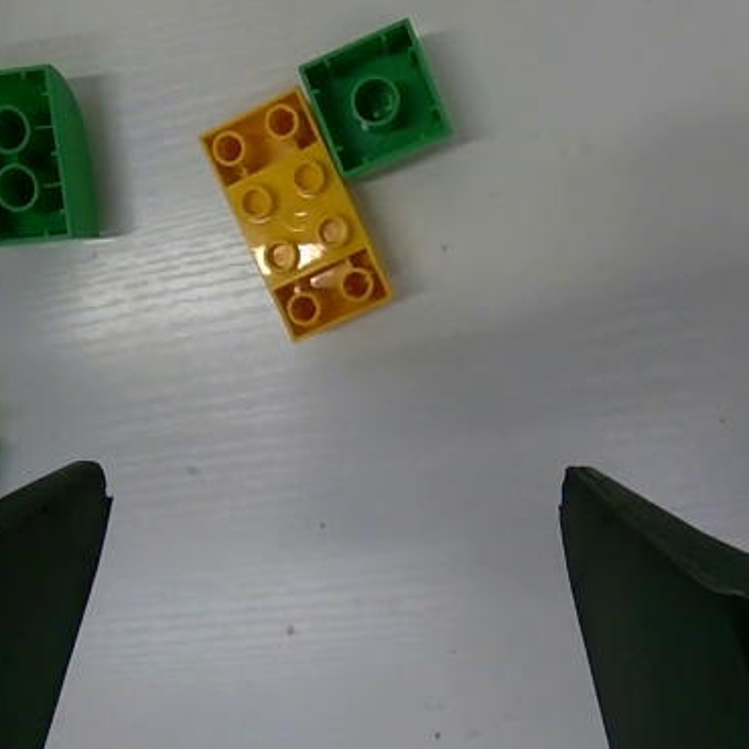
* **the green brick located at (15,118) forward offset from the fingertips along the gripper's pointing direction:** 12.1 cm
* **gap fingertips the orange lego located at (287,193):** 10.0 cm
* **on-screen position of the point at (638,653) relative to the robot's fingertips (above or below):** Below
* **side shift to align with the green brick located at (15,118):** Left: 9.4 cm
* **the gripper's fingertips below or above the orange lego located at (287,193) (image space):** Below
